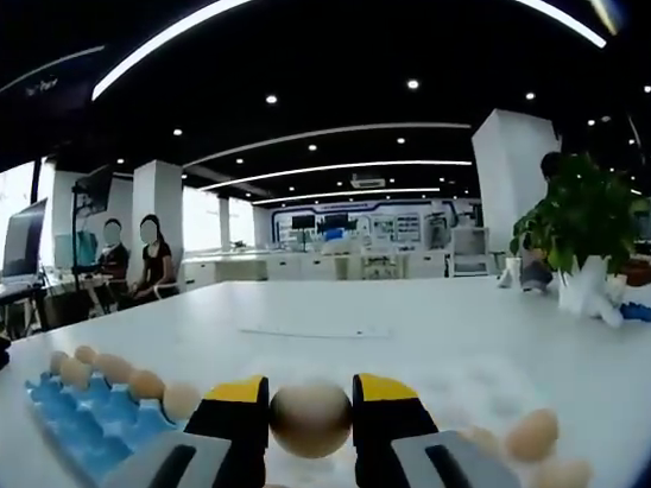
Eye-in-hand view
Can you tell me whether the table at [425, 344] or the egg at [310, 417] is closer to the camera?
The egg
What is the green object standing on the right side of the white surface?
A leafy potted plant
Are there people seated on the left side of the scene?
Yes, two people are seated on the left side.
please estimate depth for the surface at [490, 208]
324 cm
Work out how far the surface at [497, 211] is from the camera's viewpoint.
301 cm
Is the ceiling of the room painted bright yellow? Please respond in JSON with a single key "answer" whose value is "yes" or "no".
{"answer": "no"}
